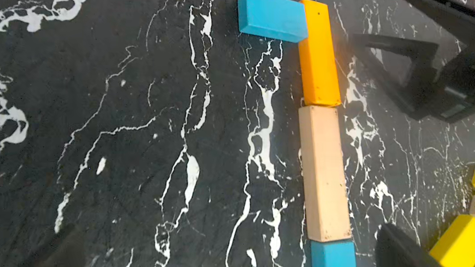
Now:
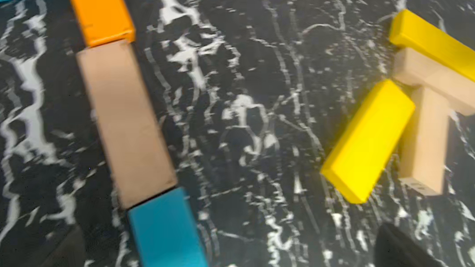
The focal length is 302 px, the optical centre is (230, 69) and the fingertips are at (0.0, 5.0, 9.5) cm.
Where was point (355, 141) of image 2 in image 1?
[450, 256]
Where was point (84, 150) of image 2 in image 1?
[290, 179]
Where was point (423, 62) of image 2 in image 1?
out of view
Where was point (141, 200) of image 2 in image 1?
[330, 240]
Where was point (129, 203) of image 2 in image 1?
[323, 238]
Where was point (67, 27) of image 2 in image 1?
[293, 76]
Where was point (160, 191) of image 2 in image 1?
[341, 239]
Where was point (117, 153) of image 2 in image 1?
[322, 198]
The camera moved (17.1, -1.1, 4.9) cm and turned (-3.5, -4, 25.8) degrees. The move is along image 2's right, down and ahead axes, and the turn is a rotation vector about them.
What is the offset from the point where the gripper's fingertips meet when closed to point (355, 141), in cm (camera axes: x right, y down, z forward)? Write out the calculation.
Same point in image 1: (450, 256)
Lens distortion: small
Corrected for the turn = (450, 256) rotated by (3.5, 4, -25.8) degrees = (537, 121)
Parallax in x = 537 - 355 = 182 px
Pixels from centre = 537 - 230 = 307 px
Depth = (focal length * move right - pixels from centre * move ahead) / parallax = (302 * 17.1 - 307 * 4.9) / 182 = (5164.2 - 1504.3) / 182 = 3659.9 / 182 = 20.1 cm
Right of the camera ≈ 8.3 cm
Down from the camera ≈ 4.5 cm
From the fingertips = (right, down, depth) - fingertips = (8.3, 4.5, 20.1) - (0.0, 5.0, 9.5) = (8.3, -0.5, 10.6) cm
Between the fingers? no
